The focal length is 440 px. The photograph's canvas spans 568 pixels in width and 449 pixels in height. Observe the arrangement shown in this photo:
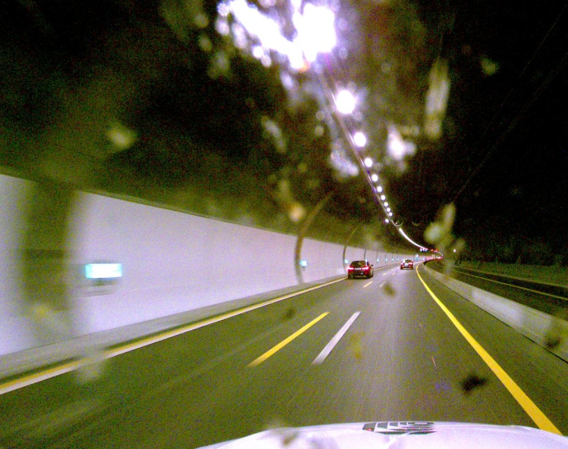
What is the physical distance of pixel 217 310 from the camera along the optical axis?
1395 cm

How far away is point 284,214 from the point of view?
23.7 m

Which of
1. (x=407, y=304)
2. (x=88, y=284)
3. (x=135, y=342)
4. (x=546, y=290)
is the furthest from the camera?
(x=546, y=290)

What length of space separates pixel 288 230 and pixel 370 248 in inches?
1906

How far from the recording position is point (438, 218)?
56726 millimetres

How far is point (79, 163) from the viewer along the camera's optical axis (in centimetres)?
1021

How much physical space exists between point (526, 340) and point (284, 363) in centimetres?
433

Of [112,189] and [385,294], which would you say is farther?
[385,294]

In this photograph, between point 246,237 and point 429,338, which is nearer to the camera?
point 429,338

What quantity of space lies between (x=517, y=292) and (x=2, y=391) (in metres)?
17.0

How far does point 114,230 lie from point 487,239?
45.1 meters

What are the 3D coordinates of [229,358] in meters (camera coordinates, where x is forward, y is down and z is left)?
(7.06, 2.06, 0.78)

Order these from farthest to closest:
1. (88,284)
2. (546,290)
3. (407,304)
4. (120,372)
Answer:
(546,290)
(407,304)
(88,284)
(120,372)

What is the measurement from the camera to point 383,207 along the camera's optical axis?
46.7 metres

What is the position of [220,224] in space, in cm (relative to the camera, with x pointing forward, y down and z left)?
(1724, 2, 215)

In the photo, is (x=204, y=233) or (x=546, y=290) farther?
(x=546, y=290)

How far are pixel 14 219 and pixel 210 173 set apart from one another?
253 inches

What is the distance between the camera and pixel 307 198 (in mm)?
25412

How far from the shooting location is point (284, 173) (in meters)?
20.0

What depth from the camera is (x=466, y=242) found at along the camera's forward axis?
217 ft

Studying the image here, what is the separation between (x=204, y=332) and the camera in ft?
32.3

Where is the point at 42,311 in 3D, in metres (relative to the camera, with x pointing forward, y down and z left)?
(9.54, 1.67, 4.36)

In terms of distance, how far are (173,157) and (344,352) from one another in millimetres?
7816
